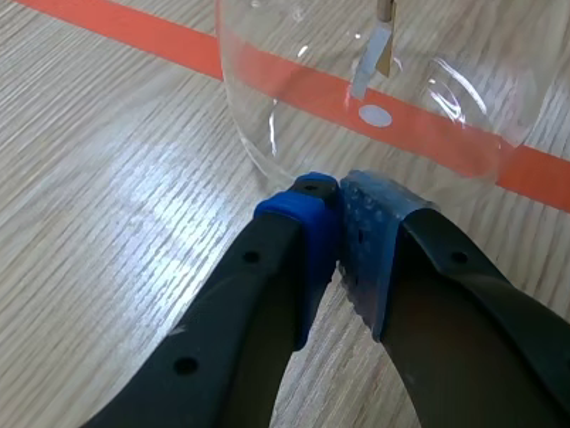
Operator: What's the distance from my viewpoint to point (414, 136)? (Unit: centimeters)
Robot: Looks like 18.5 cm.
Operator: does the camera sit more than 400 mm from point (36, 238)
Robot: Nope.
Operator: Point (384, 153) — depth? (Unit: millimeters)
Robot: Estimated at 182 mm.
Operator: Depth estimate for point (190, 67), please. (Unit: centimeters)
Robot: The depth is 21.5 cm.
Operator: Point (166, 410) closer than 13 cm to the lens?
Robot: Yep.
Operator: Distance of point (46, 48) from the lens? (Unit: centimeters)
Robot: Point (46, 48) sits about 22.7 cm away.
